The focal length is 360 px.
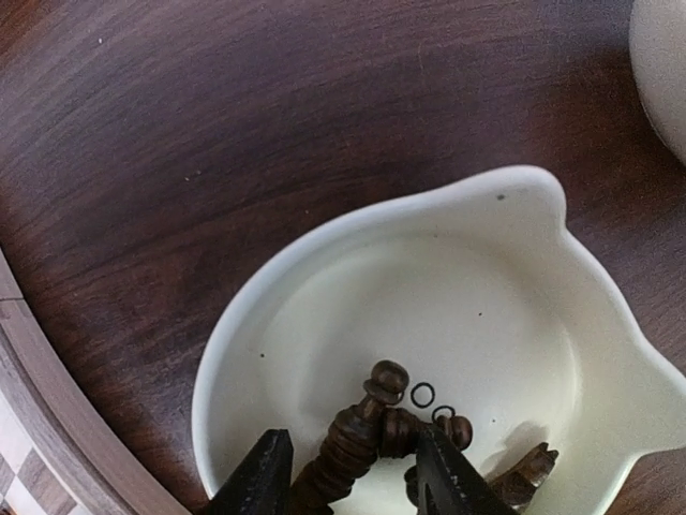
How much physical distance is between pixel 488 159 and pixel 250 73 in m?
0.094

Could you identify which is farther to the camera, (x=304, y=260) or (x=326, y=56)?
(x=326, y=56)

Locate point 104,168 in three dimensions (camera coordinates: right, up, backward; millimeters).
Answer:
(-101, 35, -125)

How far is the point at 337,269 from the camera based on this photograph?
0.106 meters

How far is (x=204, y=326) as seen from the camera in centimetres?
11.9

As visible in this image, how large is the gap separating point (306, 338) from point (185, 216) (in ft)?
0.203

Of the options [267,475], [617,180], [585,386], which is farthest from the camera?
[617,180]

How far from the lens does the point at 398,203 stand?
0.263 ft

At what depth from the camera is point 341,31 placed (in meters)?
0.124

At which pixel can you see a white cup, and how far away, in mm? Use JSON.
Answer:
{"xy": [247, 311], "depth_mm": 83}

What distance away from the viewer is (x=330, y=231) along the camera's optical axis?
0.083 meters

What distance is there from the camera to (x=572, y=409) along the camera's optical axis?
0.096m

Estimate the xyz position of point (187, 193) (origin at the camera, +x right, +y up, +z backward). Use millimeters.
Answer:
(-59, 22, -122)

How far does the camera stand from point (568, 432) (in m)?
0.096

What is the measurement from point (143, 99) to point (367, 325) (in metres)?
0.127

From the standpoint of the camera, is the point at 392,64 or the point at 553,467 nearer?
the point at 553,467

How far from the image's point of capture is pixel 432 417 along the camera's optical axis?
0.105 metres

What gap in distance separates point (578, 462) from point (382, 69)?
0.152 meters
